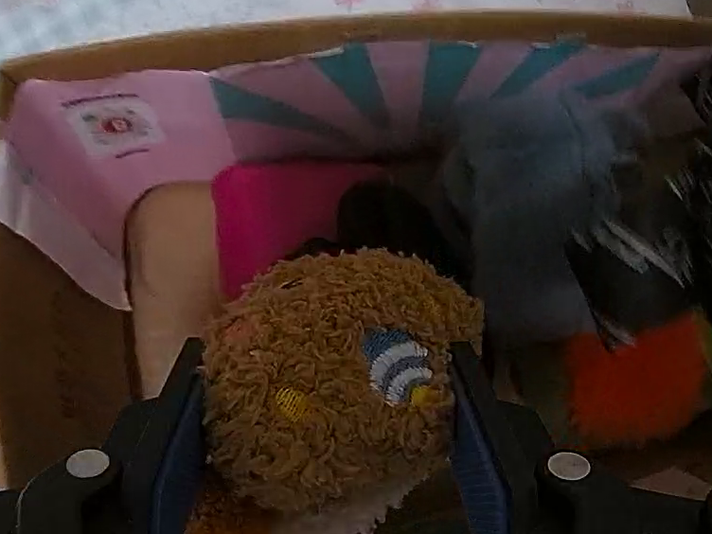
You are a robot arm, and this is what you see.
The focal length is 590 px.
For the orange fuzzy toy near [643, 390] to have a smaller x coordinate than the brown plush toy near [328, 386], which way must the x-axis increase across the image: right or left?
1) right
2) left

2

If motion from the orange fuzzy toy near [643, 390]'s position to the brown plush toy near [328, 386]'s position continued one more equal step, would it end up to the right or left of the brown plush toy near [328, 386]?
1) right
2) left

2

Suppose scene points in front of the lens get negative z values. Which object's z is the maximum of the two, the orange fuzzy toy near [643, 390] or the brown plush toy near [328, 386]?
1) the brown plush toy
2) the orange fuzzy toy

1

